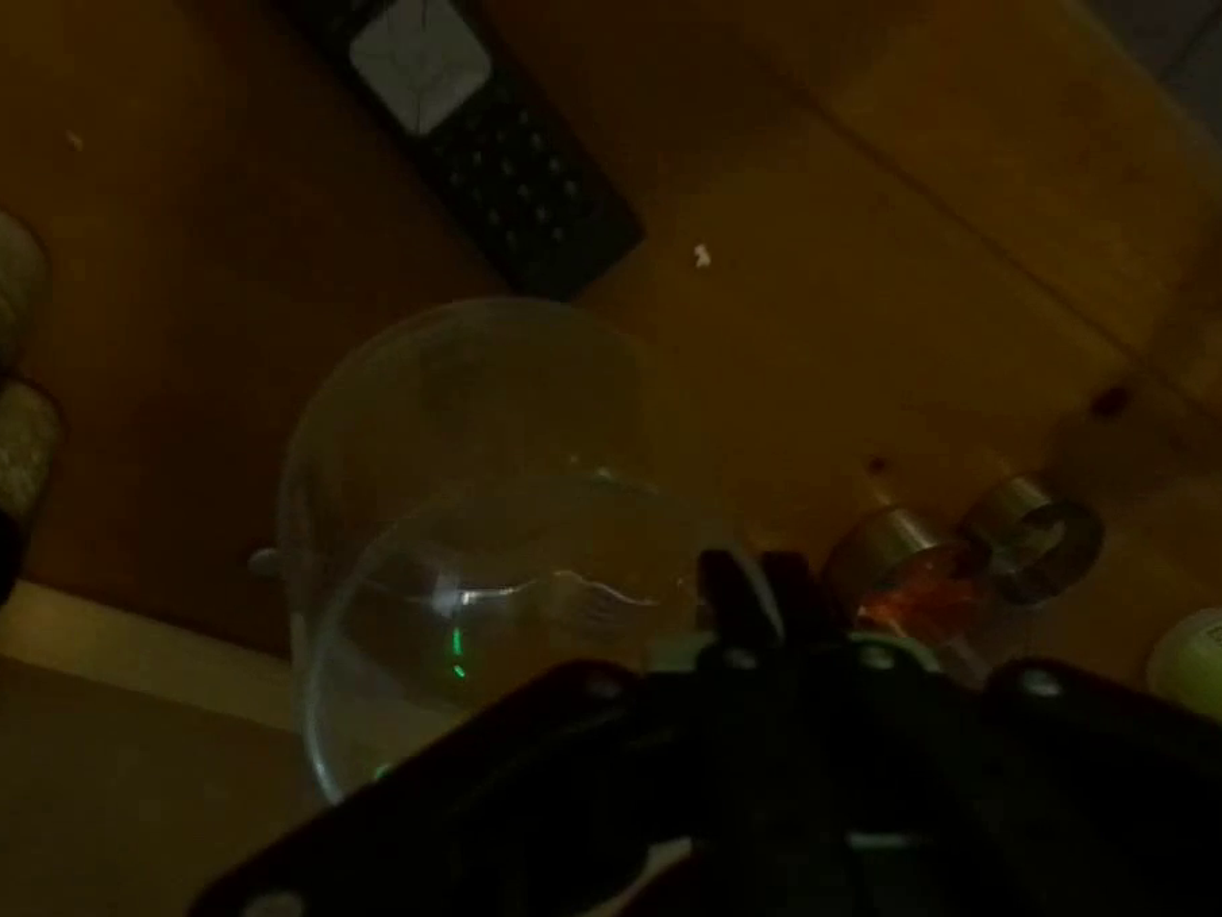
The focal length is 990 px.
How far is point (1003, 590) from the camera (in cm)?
49.1
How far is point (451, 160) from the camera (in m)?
0.32
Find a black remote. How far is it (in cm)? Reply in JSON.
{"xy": [417, 56], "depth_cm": 29.9}
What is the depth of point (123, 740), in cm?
35.6
